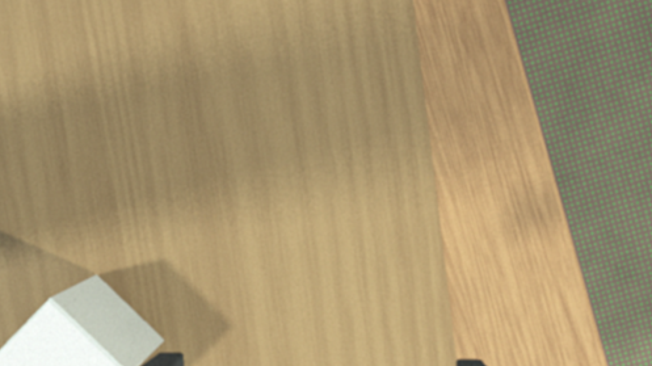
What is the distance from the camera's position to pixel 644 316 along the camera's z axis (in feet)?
3.071

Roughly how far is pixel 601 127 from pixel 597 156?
1.75 inches

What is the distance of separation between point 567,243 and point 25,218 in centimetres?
24.7

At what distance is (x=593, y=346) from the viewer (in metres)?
0.271

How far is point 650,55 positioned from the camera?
2.980 feet

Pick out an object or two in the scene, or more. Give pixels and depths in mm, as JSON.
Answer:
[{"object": "block", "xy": [71, 350], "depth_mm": 241}]

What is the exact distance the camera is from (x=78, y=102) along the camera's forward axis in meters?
0.278

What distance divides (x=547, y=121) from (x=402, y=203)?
730 millimetres

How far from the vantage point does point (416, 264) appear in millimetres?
273

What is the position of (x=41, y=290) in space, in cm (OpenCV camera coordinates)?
(-13.2, 5.0, 28.6)

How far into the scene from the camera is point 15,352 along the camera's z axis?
24.3 cm

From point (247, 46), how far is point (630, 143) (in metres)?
0.820

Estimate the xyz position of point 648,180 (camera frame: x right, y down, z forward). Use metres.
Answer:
(0.499, -0.004, 0.921)

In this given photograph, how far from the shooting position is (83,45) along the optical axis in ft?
0.906

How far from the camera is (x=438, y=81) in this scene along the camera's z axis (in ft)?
0.876
